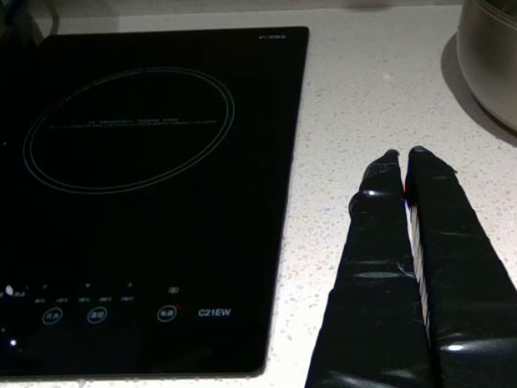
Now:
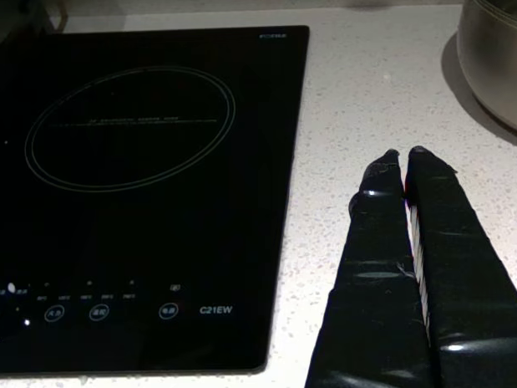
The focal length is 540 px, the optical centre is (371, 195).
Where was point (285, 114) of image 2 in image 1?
[284, 116]
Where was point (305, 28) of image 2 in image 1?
[304, 29]
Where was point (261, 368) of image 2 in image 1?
[260, 371]
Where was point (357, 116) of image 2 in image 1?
[357, 117]
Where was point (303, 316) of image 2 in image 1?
[302, 319]
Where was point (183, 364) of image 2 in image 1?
[181, 367]
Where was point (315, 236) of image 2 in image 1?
[314, 238]
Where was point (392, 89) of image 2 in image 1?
[392, 90]
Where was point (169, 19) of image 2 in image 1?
[168, 20]
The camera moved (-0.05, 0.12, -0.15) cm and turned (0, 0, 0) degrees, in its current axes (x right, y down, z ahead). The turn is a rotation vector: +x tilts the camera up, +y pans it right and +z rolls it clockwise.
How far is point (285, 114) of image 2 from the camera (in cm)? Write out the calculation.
Match in image 1: (284, 116)
Lens distortion: small
Without the rotation = (284, 116) rotated by (0, 0, 0) degrees = (284, 116)
Parallax in y = 116 − 114 = 2 px, too small to triangulate
Depth by eye ≈ 50.4 cm
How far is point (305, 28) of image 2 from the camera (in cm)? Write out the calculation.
Match in image 1: (304, 29)
Lens distortion: small
Without the rotation = (304, 29) rotated by (0, 0, 0) degrees = (304, 29)
Parallax in x = 304 − 305 = -1 px, too small to triangulate
Depth by eye ≈ 61.5 cm
